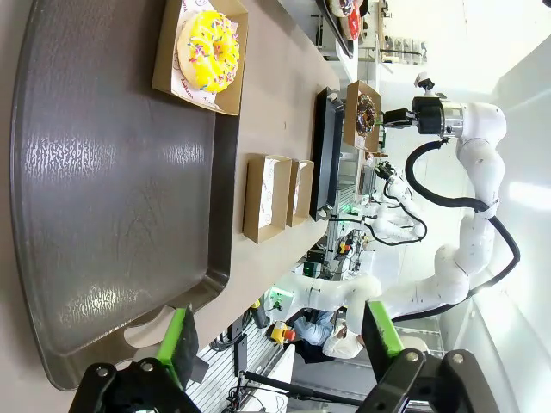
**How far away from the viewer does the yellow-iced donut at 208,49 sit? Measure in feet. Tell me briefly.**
Depth: 0.9 feet.

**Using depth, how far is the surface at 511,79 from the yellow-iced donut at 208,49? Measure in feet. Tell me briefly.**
Estimated: 12.9 feet.

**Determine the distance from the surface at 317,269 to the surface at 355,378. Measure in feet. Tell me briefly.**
approx 5.7 feet

